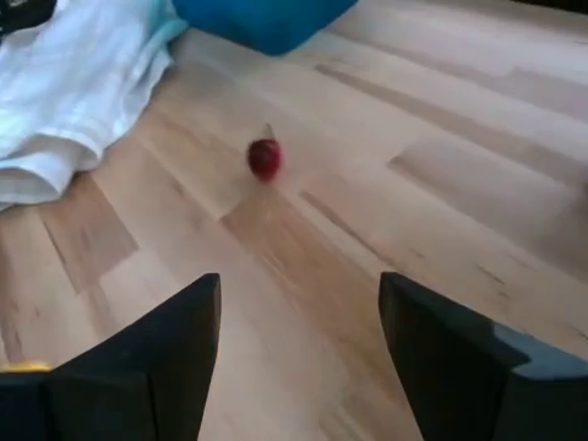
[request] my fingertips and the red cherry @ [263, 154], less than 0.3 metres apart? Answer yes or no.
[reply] yes
